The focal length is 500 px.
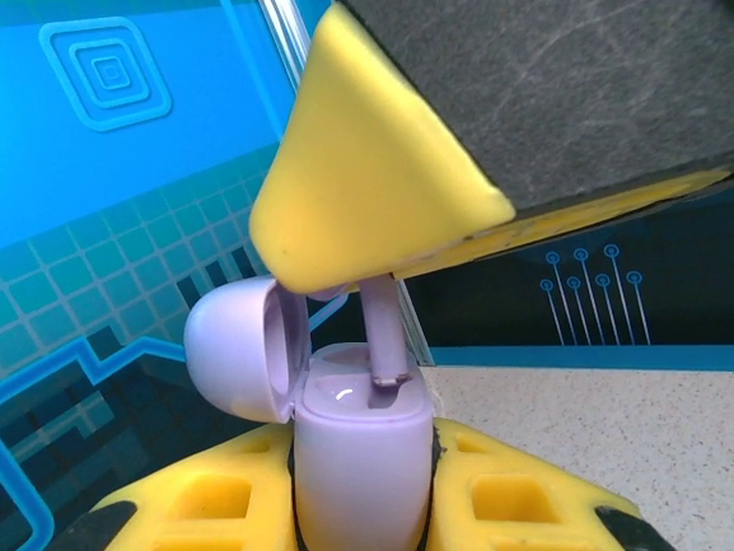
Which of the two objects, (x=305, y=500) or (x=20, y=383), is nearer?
(x=305, y=500)

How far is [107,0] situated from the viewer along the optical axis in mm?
539

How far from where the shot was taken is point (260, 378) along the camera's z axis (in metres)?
0.067

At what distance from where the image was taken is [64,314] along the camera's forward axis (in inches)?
18.83

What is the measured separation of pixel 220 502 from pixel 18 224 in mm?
504

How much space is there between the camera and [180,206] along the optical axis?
583 millimetres

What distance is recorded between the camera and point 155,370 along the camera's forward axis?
21.32 inches

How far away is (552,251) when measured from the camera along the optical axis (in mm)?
660

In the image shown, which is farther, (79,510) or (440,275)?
(440,275)

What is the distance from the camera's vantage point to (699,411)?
500 mm

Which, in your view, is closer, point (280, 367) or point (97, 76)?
point (280, 367)

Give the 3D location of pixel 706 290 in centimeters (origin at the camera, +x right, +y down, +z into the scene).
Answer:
(39.2, 1.7, 57.5)

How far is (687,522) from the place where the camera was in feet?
1.319

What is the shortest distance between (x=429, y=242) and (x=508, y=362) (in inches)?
27.72

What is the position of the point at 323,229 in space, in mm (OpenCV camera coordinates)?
(-6, -7, 71)

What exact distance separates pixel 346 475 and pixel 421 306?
77.9 centimetres

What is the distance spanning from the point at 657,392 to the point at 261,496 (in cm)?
59.1

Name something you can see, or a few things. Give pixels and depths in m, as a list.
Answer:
- pale purple stemmed earbud (384, 336): 0.073 m
